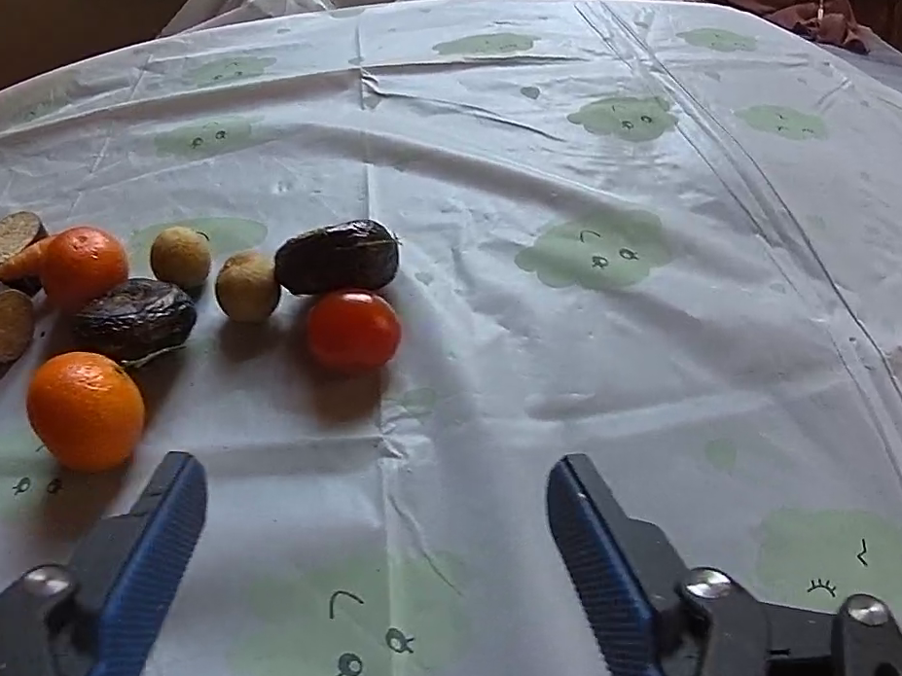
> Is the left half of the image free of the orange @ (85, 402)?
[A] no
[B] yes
[A] no
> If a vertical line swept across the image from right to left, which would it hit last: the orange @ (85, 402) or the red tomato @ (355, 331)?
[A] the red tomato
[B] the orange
[B] the orange
